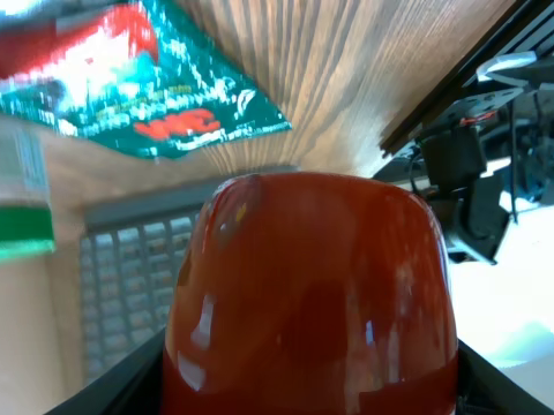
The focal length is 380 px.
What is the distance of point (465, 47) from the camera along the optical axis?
0.897 ft

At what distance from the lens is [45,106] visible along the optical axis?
0.21 metres

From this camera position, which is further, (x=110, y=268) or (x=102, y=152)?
(x=110, y=268)

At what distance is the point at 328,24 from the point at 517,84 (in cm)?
17.8

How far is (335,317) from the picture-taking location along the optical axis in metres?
0.06

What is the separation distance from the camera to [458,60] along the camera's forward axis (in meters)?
0.29

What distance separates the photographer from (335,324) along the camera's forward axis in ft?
0.21

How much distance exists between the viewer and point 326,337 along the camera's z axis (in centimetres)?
6.4

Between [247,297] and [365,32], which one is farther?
[365,32]

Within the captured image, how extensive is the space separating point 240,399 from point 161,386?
22 millimetres

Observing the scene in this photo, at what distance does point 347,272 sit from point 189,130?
235 millimetres

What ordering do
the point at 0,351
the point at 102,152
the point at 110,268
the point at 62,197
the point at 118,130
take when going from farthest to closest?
the point at 0,351
the point at 110,268
the point at 62,197
the point at 102,152
the point at 118,130

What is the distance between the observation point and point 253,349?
2.53 inches

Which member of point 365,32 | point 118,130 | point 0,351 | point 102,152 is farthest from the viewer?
point 0,351

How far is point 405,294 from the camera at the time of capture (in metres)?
0.07

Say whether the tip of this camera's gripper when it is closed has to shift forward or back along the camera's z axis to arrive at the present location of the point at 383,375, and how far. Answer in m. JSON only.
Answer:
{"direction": "back", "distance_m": 0.031}

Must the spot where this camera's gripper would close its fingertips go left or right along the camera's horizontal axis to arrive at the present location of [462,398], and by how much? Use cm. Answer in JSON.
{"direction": "right", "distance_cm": 2.8}

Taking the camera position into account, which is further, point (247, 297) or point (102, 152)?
point (102, 152)

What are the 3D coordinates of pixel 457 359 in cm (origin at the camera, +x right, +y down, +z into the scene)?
(3.6, 3.0, 7.1)

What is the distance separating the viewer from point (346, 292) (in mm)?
65

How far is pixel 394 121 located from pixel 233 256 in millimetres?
406

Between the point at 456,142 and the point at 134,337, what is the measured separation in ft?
1.48

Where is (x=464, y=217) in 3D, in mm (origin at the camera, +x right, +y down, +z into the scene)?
(180, 9, 345)

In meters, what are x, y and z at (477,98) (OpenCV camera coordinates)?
(0.172, -0.094, 0.306)

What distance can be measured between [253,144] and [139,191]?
0.631 feet

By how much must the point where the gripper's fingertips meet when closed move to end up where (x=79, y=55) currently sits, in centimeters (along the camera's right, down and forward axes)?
(-8.8, -9.7, 6.5)

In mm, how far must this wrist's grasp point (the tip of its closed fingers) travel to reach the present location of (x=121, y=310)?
468
